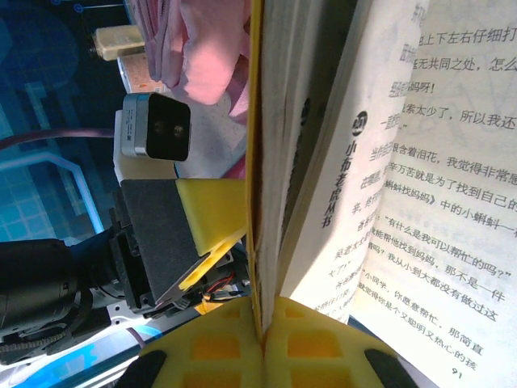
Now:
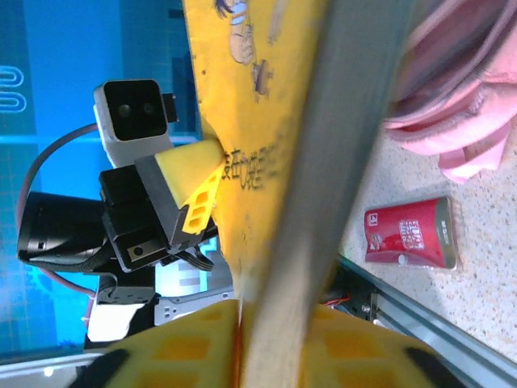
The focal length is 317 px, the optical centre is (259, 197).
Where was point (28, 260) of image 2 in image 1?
moved
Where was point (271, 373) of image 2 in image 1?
moved
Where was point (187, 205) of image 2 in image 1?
moved
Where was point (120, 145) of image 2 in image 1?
moved
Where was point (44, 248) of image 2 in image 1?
moved
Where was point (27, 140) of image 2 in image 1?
out of view
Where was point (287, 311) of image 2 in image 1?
moved
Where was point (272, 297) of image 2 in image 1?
moved
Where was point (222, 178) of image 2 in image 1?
moved
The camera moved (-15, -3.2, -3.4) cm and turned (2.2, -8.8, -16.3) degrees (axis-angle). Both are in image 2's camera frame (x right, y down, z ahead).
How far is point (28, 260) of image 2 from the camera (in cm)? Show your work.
Same point in image 1: it moved, so can't triangulate
Depth: about 23.8 cm
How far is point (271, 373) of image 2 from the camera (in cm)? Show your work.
Same point in image 1: it moved, so can't triangulate
Depth: about 6.7 cm
